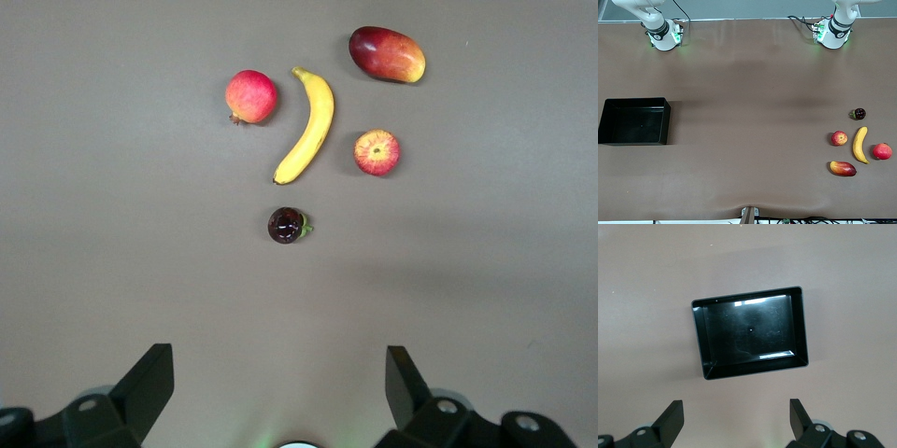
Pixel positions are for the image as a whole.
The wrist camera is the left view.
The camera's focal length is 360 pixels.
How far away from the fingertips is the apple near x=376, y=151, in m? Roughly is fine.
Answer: 0.44
